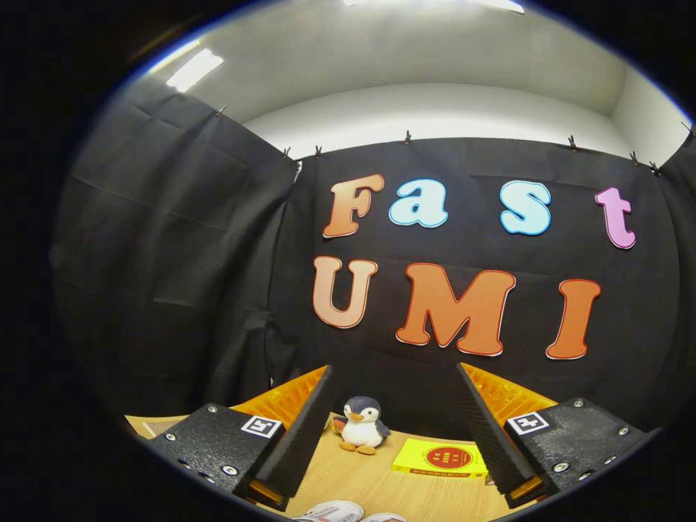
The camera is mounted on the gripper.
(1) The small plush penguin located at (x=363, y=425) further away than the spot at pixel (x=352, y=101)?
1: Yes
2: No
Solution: 2: No
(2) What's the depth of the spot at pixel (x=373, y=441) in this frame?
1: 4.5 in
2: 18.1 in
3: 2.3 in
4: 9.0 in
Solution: 2: 18.1 in
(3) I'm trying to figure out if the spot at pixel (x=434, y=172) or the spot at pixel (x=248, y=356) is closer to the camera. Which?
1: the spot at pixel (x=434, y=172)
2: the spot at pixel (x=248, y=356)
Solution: 1: the spot at pixel (x=434, y=172)
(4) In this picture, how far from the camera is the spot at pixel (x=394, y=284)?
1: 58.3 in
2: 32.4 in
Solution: 2: 32.4 in
